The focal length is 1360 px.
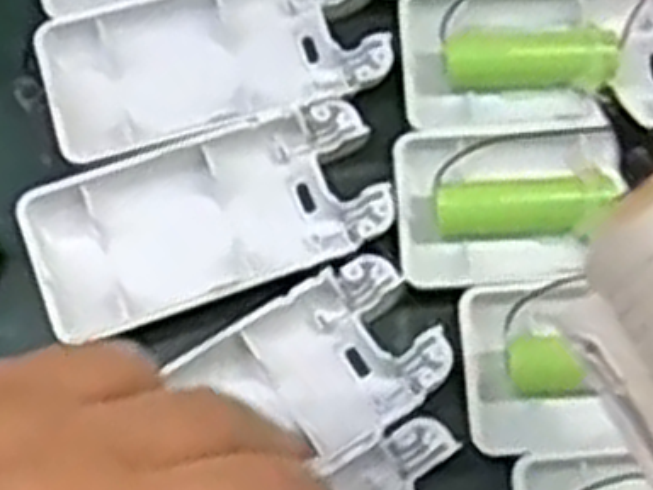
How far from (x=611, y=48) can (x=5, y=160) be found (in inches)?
6.86

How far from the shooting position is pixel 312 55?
0.40m

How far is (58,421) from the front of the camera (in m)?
0.28

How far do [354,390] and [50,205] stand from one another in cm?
9.6

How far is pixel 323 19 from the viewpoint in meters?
0.40

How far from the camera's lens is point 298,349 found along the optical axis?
0.37 m

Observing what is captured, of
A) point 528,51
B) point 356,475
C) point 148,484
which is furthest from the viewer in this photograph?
point 528,51

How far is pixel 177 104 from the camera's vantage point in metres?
0.40

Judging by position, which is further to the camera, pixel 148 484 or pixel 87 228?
pixel 87 228

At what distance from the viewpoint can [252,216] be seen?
38.4 cm

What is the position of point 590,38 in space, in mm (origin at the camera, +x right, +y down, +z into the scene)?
(75, -59, 382)

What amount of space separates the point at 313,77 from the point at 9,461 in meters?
0.17

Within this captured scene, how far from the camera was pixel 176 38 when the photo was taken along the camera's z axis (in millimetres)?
400

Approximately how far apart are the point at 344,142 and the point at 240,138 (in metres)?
0.03

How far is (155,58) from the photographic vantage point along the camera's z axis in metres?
0.40

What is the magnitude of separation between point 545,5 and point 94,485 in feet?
0.66

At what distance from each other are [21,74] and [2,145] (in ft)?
0.07

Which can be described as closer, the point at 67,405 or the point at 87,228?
the point at 67,405

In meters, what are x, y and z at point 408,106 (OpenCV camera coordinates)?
(0.023, -0.039, 0.382)

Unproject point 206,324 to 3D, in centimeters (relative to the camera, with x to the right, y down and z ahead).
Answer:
(-3.2, 2.1, 36.4)

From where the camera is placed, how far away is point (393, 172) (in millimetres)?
371

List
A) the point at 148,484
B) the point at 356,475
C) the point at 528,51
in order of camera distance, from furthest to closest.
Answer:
the point at 528,51
the point at 356,475
the point at 148,484

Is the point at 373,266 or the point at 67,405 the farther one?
the point at 373,266
